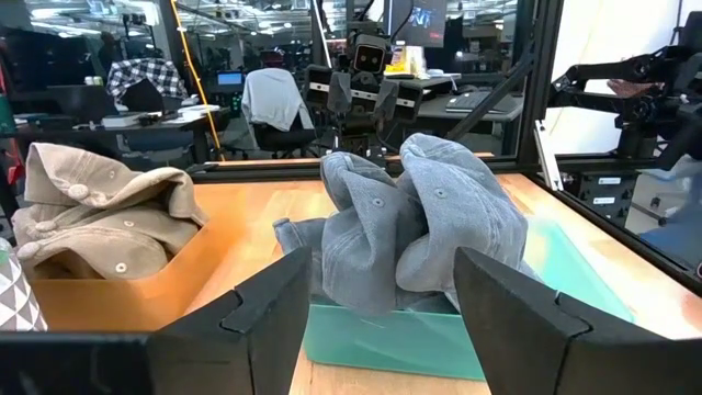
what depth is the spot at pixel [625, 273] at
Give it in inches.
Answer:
Approximately 16.1 inches.
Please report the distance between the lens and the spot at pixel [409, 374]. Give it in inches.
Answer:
I'd estimate 11.2 inches.
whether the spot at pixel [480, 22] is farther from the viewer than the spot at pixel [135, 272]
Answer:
yes
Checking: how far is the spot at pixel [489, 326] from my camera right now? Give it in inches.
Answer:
3.3 inches, roughly.
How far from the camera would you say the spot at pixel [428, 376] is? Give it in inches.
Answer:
Somewhere near 11.2 inches.
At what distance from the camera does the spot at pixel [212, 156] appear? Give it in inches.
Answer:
The depth is 92.2 inches.
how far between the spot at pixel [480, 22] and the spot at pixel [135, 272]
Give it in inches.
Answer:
Close to 144.6 inches.
